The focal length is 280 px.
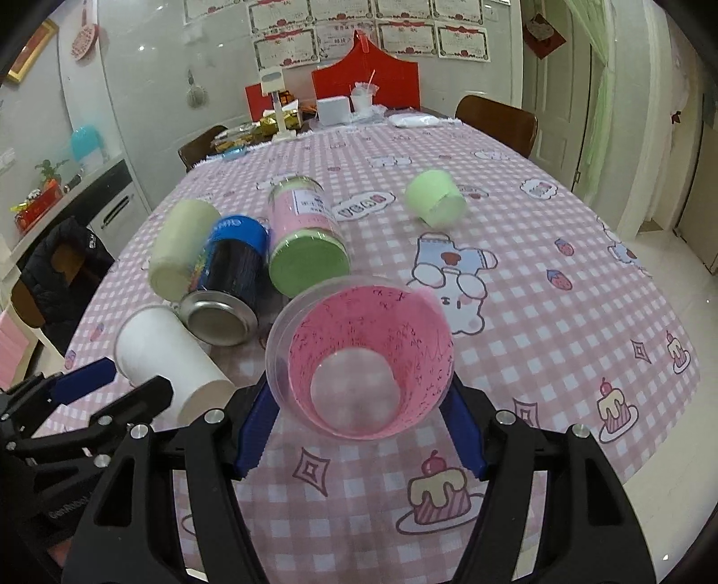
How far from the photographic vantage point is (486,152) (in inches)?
18.95

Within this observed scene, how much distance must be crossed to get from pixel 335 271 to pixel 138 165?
5.158 ft

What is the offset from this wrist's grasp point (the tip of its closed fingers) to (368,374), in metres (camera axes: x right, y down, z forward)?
(0.006, 0.021, 0.059)

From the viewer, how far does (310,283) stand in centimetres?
22.6

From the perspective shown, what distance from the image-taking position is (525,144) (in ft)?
1.942

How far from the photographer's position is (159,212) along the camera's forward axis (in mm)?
468

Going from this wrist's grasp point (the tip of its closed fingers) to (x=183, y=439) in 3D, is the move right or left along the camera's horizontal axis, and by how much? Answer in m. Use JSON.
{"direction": "left", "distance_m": 0.055}

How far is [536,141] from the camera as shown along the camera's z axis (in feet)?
5.536

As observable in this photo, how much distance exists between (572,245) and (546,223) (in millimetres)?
50

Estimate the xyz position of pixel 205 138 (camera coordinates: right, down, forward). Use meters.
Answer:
(-0.560, -0.564, 0.791)

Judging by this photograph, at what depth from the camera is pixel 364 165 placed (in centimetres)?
45.8

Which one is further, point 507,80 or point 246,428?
point 507,80

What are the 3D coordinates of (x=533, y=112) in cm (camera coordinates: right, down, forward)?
(142.4, -145.5, 155.7)

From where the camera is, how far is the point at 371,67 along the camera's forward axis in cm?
78.7

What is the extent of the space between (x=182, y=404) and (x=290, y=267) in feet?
0.424

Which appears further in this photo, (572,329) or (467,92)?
(467,92)

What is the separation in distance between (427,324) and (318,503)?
125mm

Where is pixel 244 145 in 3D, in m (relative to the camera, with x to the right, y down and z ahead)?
(-0.323, -0.416, 0.662)

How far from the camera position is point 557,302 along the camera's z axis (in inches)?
8.21

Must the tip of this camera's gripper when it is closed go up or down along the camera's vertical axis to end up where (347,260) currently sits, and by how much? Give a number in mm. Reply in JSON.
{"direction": "up", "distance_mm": 62}

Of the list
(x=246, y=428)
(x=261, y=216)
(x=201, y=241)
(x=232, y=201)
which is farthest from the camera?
(x=232, y=201)

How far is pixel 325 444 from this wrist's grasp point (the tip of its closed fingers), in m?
0.068

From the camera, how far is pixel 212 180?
53.4 cm

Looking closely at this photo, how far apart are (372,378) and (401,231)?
0.177 m

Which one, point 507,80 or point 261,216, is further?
point 507,80

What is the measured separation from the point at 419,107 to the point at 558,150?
152.7cm

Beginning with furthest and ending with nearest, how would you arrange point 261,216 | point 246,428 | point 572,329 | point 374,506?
point 261,216 → point 572,329 → point 374,506 → point 246,428
